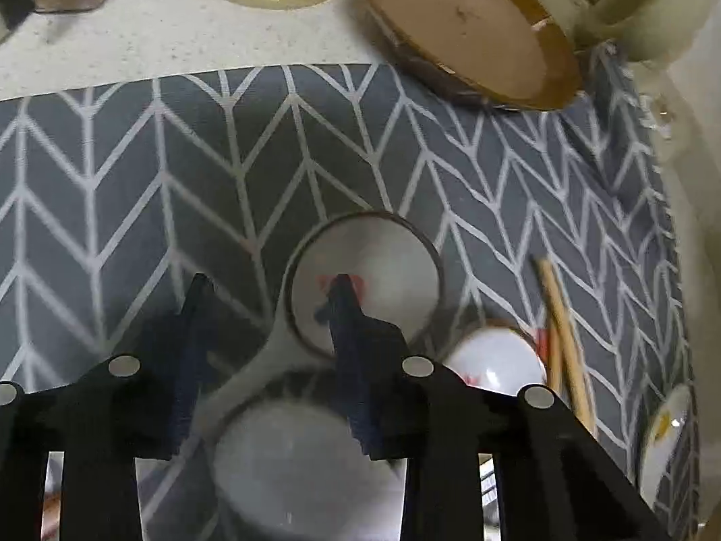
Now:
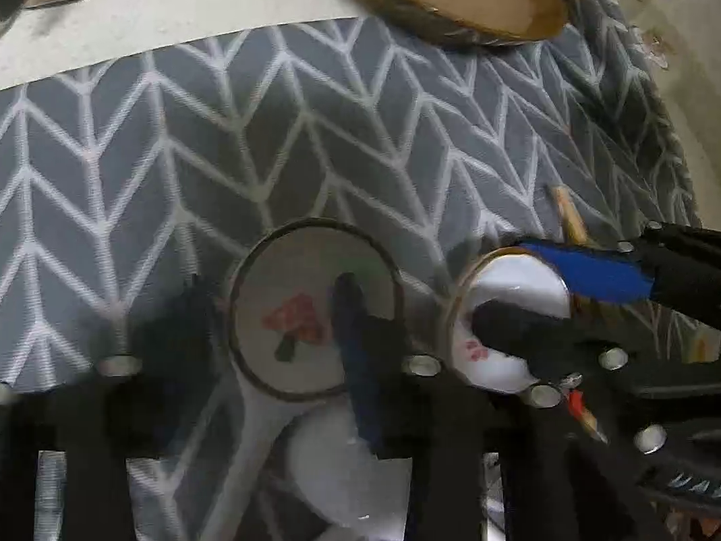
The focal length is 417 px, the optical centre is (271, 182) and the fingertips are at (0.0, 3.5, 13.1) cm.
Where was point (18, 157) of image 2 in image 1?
[15, 176]
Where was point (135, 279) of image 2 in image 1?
[123, 318]
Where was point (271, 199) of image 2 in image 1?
[264, 250]
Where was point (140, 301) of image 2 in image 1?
[128, 336]
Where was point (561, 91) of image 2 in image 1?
[563, 157]
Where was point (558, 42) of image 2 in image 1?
[567, 109]
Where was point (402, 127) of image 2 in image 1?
[402, 185]
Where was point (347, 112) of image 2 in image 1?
[349, 166]
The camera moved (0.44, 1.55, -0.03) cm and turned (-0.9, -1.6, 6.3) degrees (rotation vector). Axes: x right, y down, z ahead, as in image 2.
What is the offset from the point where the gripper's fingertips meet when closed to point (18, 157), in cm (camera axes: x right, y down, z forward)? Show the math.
In image 1: (15, 176)
Lens distortion: too large to triangulate
Depth by eye ≈ 13.8 cm
Right of the camera ≈ -9.7 cm
Down from the camera ≈ -1.0 cm
From the fingertips = (right, down, depth) - fingertips = (-9.7, -1.0, 13.8) - (0.0, 3.5, 13.1) = (-9.7, -4.5, 0.7) cm
Would closing now pinch that exact spot? no
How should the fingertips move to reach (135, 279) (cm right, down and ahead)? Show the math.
In image 1: (123, 318)
Lens distortion: too large to triangulate
Depth by eye ≈ 12.6 cm
Right of the camera ≈ -4.4 cm
Down from the camera ≈ 3.1 cm
From the fingertips = (right, down, depth) - fingertips = (-4.4, 3.1, 12.6) - (0.0, 3.5, 13.1) = (-4.4, -0.4, -0.5) cm
Would closing now pinch that exact spot? maybe
